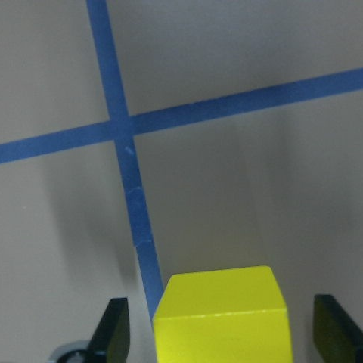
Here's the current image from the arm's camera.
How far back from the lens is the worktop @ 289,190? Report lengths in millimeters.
169
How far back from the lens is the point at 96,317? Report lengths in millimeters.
184
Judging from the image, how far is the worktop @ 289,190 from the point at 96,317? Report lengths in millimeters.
118
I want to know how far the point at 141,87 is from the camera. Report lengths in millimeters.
173
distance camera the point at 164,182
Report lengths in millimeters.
175
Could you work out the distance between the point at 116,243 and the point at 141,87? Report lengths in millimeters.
79
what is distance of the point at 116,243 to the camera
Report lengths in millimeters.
180
